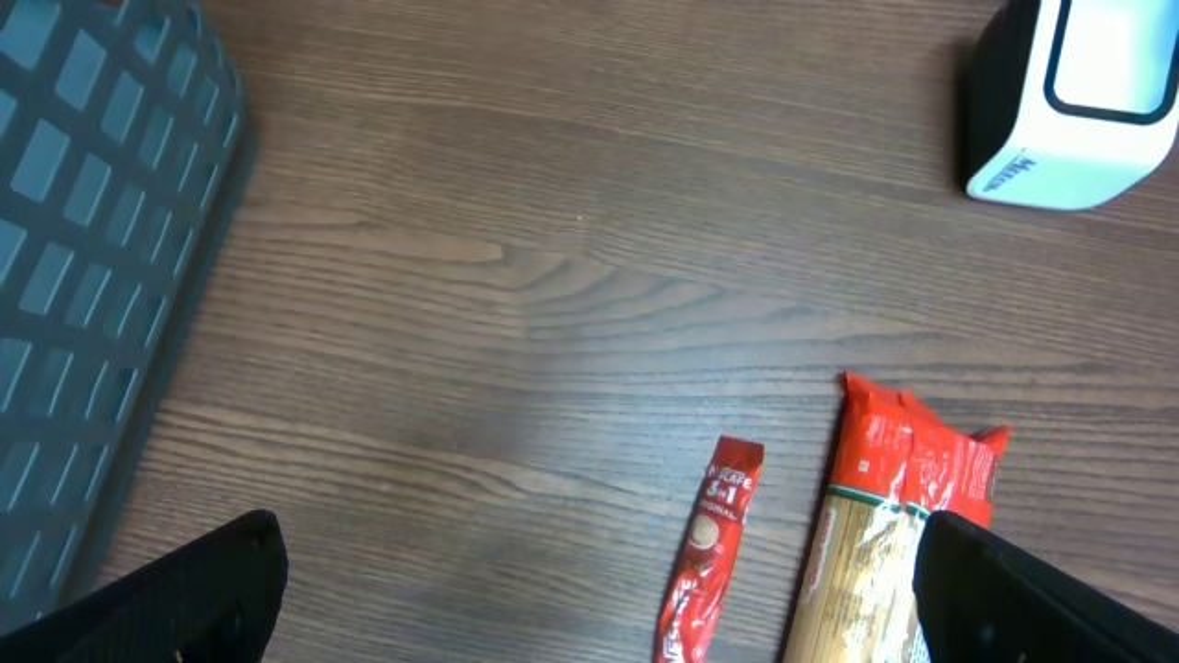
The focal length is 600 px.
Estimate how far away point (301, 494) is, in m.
0.320
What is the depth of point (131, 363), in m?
0.276
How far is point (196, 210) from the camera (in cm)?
30.9
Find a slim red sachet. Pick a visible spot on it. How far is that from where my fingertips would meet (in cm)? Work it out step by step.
Where the fingertips would meet: at (586, 545), depth ≈ 9.5 cm
Slim red sachet: at (693, 604), depth ≈ 30.6 cm
Ahead = object depth - fingertip depth = 30.6 - 9.5 = 21.1 cm
Right of the fingertips ≈ 5.3 cm
Down from the fingertips ≈ 10.5 cm
Straight-line distance = √(ahead² + right² + down²) = √(21.1² + 5.3² + 10.5²) = 24.2 cm
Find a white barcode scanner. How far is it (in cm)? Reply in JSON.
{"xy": [1074, 67], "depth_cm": 31.6}
